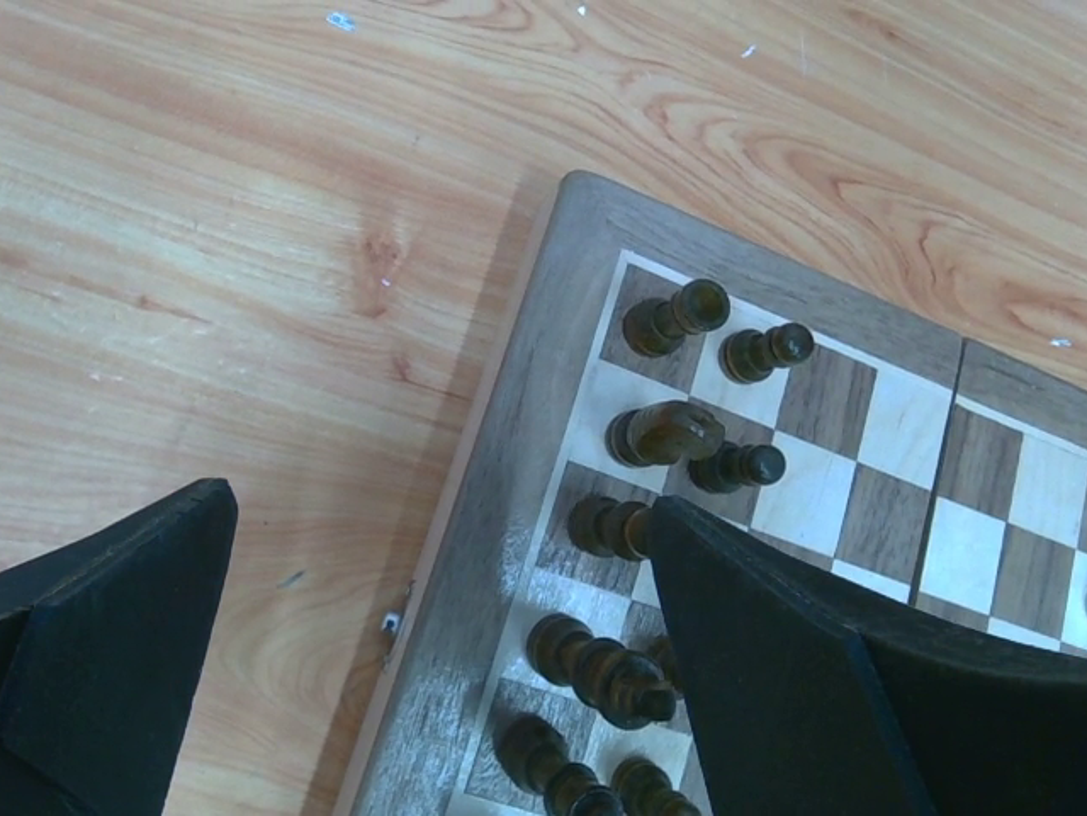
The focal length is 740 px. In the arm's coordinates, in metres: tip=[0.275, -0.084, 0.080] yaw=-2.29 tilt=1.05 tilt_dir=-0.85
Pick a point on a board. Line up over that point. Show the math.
Board: pixel (863, 415)
Where the gripper would land: (384, 513)
Gap right in the picture ≈ 0.143 m
Gap up in the picture ≈ 0.033 m
Picture right, in the arm's axes = (cos(yaw), sin(yaw)) = (cos(-2.29), sin(-2.29)) = (-0.659, -0.752)
Picture up, in the arm's axes = (-sin(yaw), cos(yaw)) = (0.752, -0.659)
Move = gap right · picture right + gap up · picture up = 0.143 · (-0.659, -0.752) + 0.033 · (0.752, -0.659) = (-0.069, -0.129) m
Goal = tip + move = (0.275, -0.084) + (-0.069, -0.129) = (0.206, -0.213) m
Length of the move = √((-0.069)² + (-0.129)²) = 0.146 m
Already lined up (within 0.02 m)? 0.146 ≥ 0.02, so no
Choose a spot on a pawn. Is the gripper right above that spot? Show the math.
Pawn: pixel (758, 352)
Where the gripper would land: (384, 513)
Gap right in the picture ≈ 0.096 m
Gap up in the picture ≈ 0.045 m
Picture right, in the arm's axes = (cos(yaw), sin(yaw)) = (cos(-2.29), sin(-2.29)) = (-0.659, -0.752)
Picture up, in the arm's axes = (-sin(yaw), cos(yaw)) = (0.752, -0.659)
Move = gap right · picture right + gap up · picture up = 0.096 · (-0.659, -0.752) + 0.045 · (0.752, -0.659) = (-0.029, -0.102) m
Goal = tip + move = (0.275, -0.084) + (-0.029, -0.102) = (0.246, -0.186) m
Length of the move = √((-0.029)² + (-0.102)²) = 0.106 m
Lined up (within 0.02 m)? 0.106 ≥ 0.02, so no
